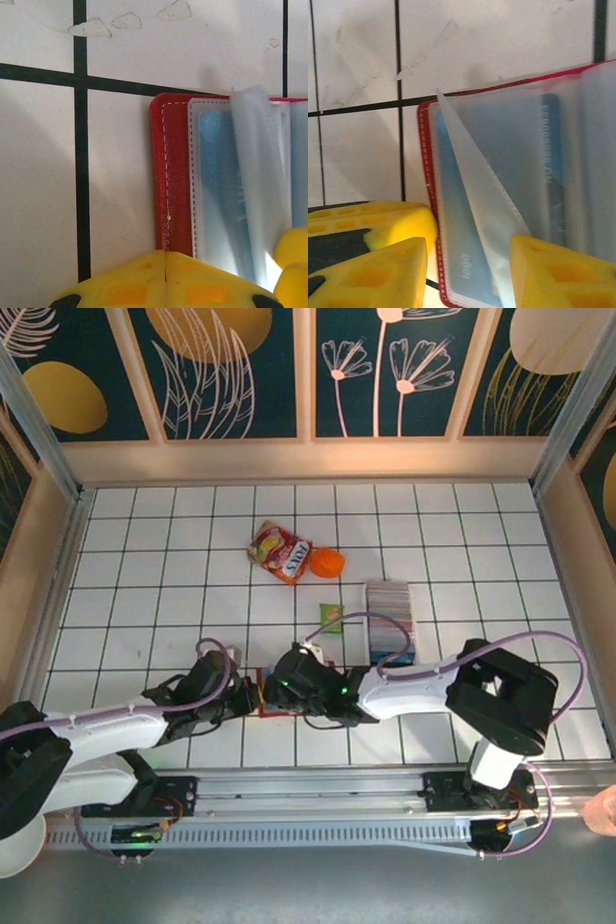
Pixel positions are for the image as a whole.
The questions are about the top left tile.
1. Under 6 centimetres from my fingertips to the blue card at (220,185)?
yes
